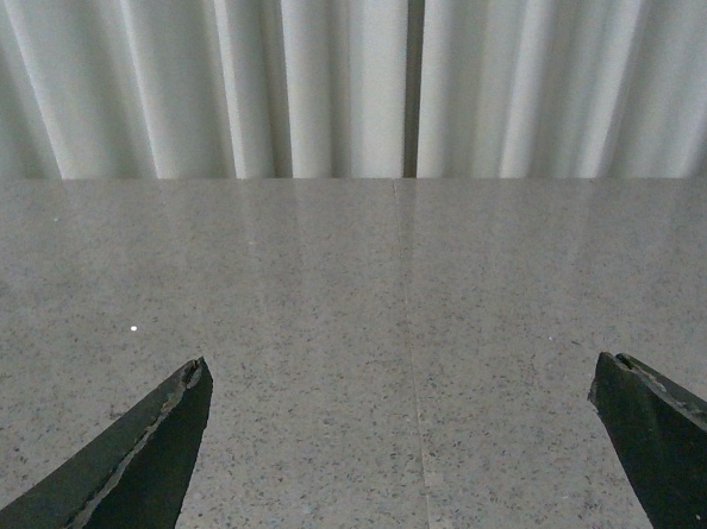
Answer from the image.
(1) Of point column 144, row 5 and point column 684, row 503, which has the smaller depth?
Solution: Point column 684, row 503.
(2) Of point column 281, row 321 and point column 226, row 73, which has the smaller depth?
Solution: Point column 281, row 321.
(3) Of point column 651, row 430 and point column 327, row 284, which has the smaller depth?
Solution: Point column 651, row 430.
